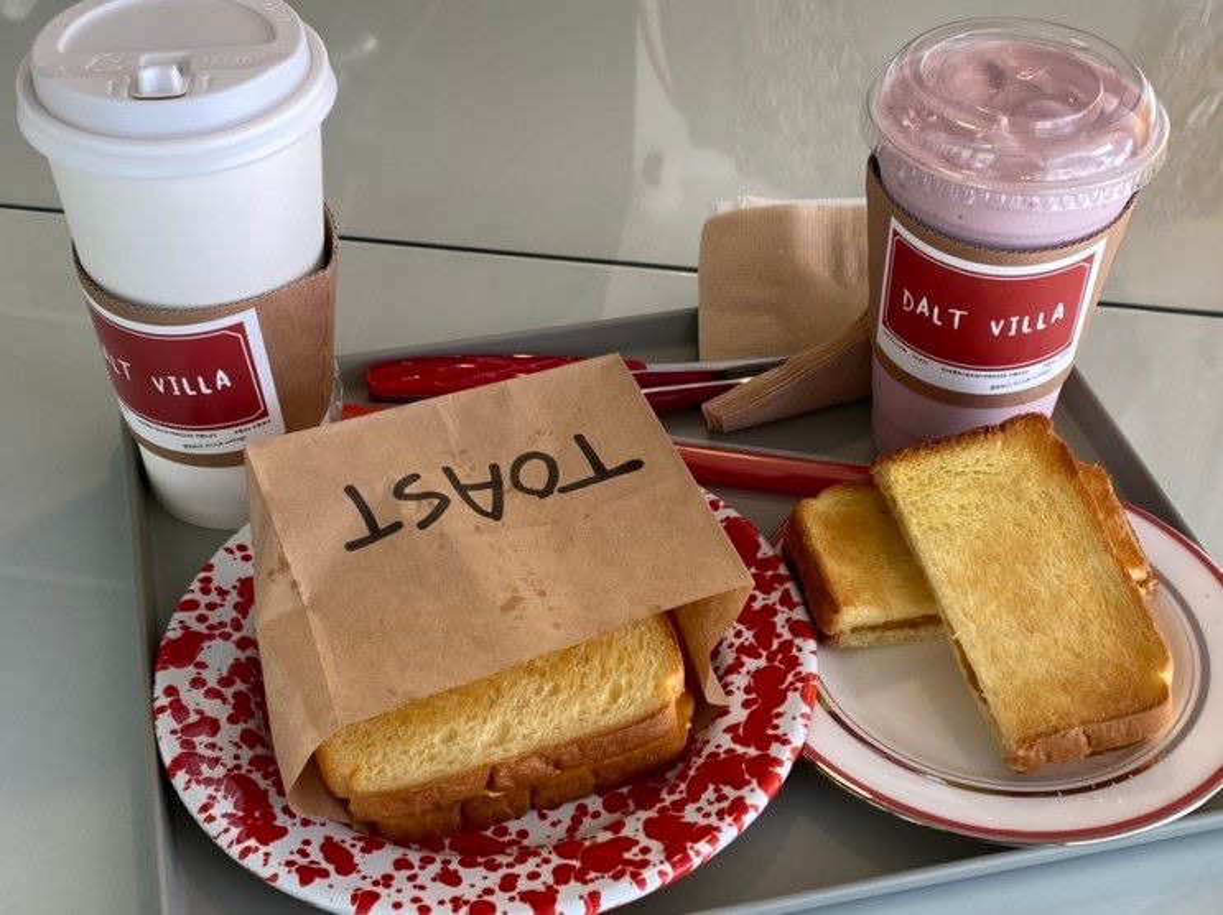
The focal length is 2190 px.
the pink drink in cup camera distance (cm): 67.6
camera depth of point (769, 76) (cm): 105.2
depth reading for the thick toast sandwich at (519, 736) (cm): 63.6
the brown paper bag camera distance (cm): 63.3
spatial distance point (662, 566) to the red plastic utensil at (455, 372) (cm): 19.4
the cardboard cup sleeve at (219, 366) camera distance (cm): 69.1
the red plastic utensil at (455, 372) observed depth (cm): 80.0
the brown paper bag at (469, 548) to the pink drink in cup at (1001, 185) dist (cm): 20.0
